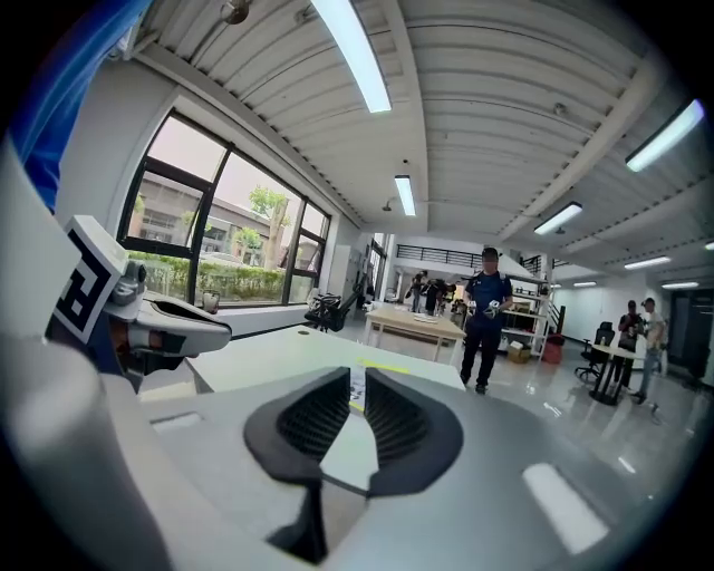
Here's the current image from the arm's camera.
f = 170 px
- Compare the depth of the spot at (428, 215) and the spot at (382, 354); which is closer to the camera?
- the spot at (382, 354)
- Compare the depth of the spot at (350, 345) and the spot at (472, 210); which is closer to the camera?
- the spot at (350, 345)
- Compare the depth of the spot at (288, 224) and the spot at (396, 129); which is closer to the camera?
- the spot at (396, 129)
